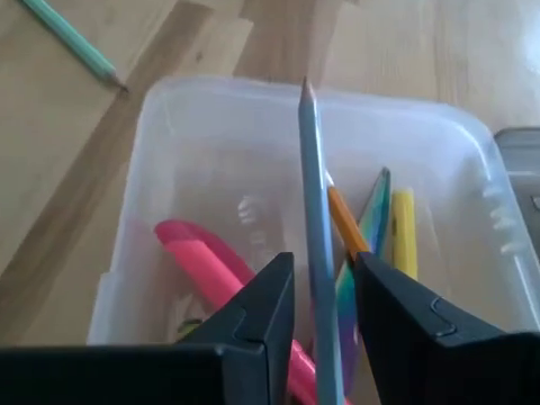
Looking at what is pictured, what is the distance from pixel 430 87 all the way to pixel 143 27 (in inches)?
6.29

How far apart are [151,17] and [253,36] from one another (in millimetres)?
54

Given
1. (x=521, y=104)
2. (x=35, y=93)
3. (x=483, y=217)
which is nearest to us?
(x=483, y=217)

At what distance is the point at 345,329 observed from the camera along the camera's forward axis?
0.119 meters

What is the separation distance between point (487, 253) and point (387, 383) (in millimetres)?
89

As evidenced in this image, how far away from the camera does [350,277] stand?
0.418 ft

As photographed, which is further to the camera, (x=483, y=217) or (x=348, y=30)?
(x=348, y=30)

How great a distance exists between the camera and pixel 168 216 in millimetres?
143

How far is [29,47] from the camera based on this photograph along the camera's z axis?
172 mm

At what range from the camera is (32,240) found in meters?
0.131

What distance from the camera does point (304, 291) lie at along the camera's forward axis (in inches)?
5.26

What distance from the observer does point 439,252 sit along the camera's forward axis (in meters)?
0.149

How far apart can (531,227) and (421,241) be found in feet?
0.202

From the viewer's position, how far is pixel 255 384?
53 mm

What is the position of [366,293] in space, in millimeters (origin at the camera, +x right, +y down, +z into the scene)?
(24, 22, 87)

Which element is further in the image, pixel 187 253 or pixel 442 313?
pixel 187 253

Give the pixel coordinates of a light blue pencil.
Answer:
[316, 214]

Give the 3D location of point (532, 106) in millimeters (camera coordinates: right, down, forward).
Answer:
(160, -59, 212)
